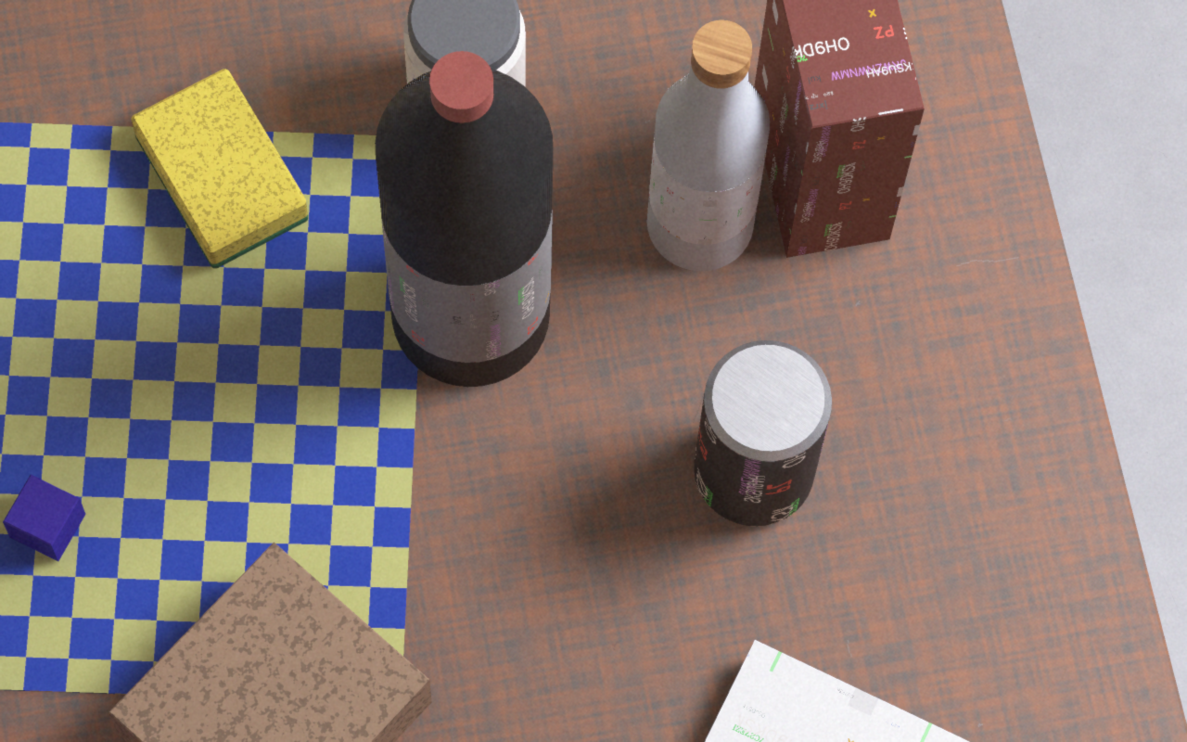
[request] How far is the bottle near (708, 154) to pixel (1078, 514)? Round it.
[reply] About 1 ft
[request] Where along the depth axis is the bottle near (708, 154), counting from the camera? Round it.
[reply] About 6 ft
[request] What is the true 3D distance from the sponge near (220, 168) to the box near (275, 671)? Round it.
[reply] About 1 ft
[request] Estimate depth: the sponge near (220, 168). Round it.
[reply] About 6 ft
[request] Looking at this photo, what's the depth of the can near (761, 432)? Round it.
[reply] About 6 ft
